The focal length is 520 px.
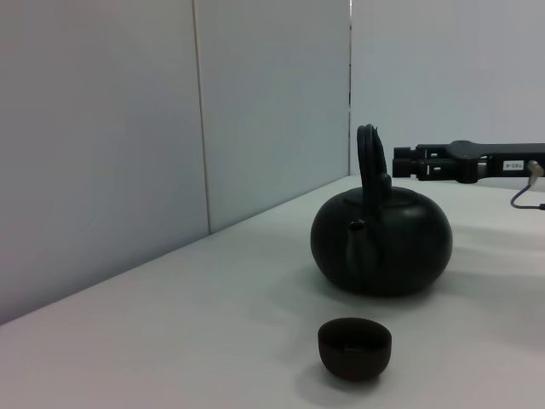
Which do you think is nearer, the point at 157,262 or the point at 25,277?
the point at 25,277

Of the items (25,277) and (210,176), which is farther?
(210,176)

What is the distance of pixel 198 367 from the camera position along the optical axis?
38.6cm

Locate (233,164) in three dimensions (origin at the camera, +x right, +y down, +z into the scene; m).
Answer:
(-0.045, -0.057, 0.710)

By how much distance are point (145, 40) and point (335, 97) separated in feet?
1.419

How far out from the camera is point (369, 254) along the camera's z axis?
1.430 feet

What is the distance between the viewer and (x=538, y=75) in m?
0.791

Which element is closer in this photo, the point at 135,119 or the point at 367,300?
the point at 367,300

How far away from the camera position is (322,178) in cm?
91.4

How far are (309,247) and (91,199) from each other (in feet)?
0.834

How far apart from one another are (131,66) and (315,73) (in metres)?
0.379

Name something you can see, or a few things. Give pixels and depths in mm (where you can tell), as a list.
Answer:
- teacup (355, 346)
- teapot (381, 242): 448 mm

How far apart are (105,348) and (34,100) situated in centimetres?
23.1

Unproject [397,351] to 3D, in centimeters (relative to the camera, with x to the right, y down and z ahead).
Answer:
(9.9, 11.0, 39.5)

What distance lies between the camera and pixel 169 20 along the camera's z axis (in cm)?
58.4

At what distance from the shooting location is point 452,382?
0.355 metres

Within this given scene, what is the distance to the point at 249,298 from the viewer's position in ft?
1.625

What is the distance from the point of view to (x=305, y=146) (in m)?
0.855
